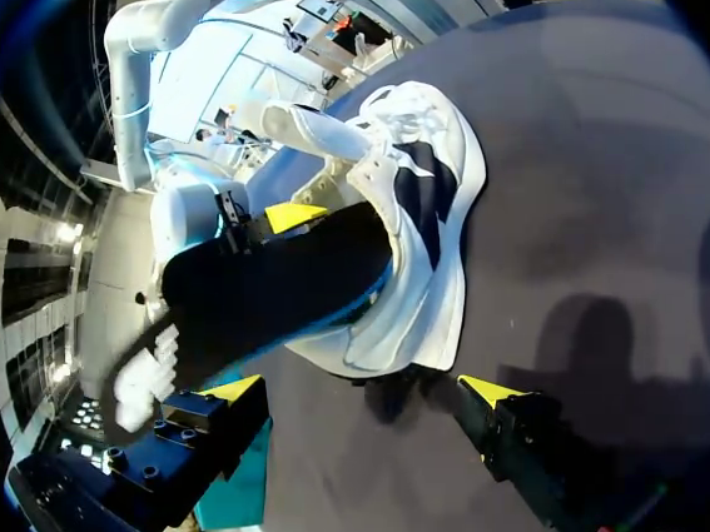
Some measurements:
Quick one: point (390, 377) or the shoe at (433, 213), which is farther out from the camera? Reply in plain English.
Of the shoe at (433, 213) and point (390, 377), the one farther from the camera is point (390, 377).
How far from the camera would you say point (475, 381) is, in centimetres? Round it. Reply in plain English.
The depth of point (475, 381) is 9 cm.
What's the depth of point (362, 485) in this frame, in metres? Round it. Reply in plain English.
Seen from the camera, point (362, 485) lies at a depth of 0.20 m.
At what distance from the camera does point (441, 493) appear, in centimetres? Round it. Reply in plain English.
From the viewpoint of this photo, point (441, 493) is 14 cm away.
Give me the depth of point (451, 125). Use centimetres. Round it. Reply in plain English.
The z-distance from the camera to point (451, 125) is 19 cm.
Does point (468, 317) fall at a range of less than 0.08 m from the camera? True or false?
False
